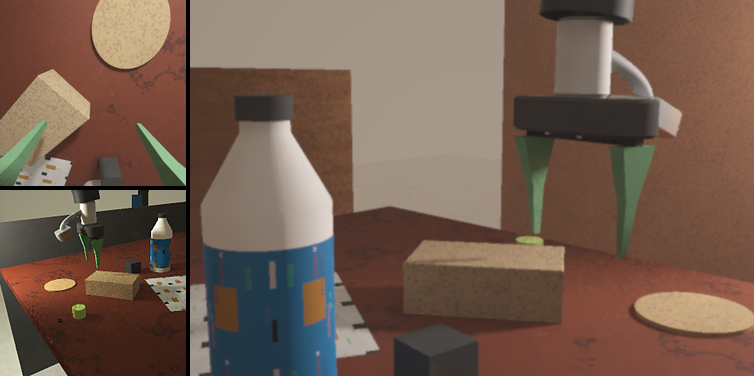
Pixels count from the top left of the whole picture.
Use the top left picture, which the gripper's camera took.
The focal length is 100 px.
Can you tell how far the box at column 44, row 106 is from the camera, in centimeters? 12.3 centimeters
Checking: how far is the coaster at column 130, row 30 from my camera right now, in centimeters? 13.0 centimeters
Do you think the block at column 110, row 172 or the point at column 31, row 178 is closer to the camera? the block at column 110, row 172
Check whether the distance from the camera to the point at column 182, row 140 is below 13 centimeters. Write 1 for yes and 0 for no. 0
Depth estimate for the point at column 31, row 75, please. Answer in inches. 6.1 inches
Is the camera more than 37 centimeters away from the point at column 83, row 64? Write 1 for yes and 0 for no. 0
